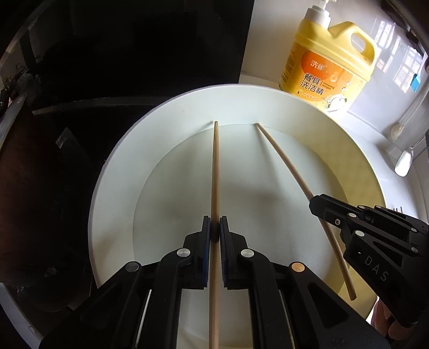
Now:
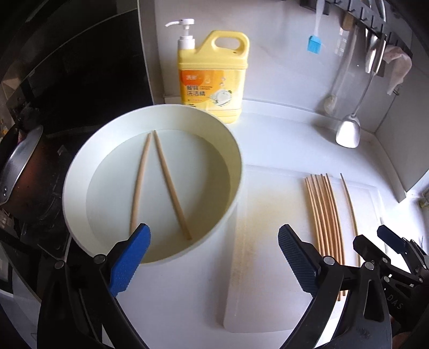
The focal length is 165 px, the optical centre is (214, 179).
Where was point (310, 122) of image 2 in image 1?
[375, 142]
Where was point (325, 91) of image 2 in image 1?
[396, 118]
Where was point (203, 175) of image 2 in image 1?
hidden
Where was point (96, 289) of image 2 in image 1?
on the gripper
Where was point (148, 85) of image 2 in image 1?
[242, 50]
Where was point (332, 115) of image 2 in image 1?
[395, 141]
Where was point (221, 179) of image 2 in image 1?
hidden
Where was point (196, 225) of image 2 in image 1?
[330, 283]
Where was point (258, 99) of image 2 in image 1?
hidden
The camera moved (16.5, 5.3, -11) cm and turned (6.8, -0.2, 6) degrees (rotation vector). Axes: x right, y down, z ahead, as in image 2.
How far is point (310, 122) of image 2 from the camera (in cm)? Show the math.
Same point in image 1: (375, 142)
Lens distortion: too large to triangulate
Depth by eye ≈ 40.3 cm
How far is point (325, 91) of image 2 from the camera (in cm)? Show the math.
Same point in image 1: (396, 118)
Lens distortion: too large to triangulate
Depth by eye ≈ 32.9 cm
